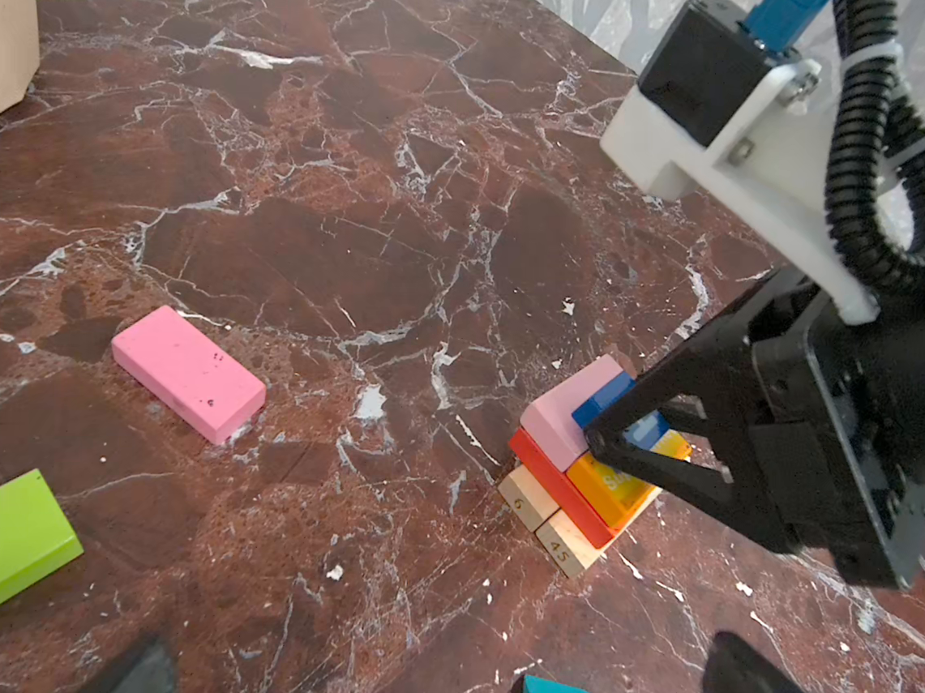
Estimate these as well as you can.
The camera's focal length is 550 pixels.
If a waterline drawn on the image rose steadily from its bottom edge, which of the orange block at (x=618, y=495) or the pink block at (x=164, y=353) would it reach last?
the pink block
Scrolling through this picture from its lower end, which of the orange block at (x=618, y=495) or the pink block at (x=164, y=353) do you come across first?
the orange block
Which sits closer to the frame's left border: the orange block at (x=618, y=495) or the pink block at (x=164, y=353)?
the pink block
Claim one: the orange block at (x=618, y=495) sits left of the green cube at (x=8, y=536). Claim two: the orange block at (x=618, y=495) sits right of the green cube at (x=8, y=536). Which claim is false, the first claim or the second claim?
the first claim
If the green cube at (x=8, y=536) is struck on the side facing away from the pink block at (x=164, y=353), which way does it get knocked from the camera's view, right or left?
right
